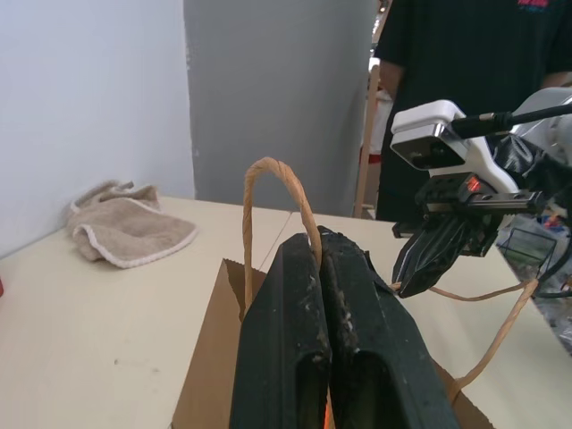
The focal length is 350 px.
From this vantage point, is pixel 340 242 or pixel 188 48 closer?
pixel 340 242

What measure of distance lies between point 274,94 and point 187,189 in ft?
1.137

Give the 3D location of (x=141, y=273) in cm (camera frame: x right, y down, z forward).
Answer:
(-20.9, 8.3, 50.8)

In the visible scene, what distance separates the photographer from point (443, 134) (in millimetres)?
218

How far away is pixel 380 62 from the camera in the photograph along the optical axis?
2.823ft

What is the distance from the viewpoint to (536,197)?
0.724 feet

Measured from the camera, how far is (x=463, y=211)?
0.781ft

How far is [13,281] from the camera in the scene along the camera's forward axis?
0.483 meters

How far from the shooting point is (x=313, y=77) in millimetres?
905

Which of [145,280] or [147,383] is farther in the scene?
[145,280]

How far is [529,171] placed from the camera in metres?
0.253

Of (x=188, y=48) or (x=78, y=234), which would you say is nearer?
(x=78, y=234)

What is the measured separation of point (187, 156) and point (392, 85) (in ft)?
1.828

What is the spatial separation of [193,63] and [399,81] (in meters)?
0.514

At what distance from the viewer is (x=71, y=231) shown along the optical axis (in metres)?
0.556

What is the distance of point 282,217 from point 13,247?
449 millimetres

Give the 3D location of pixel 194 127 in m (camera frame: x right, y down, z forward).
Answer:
(-0.245, -0.238, 0.934)

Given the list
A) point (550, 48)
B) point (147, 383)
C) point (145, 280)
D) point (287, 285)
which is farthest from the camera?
point (550, 48)

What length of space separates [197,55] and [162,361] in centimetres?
75.2

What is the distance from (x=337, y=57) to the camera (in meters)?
0.907

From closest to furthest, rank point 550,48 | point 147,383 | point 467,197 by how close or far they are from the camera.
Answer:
point 467,197 < point 147,383 < point 550,48

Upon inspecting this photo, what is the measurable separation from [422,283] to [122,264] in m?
0.428

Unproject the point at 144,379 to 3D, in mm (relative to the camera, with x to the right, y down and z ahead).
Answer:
(-141, 161, 346)
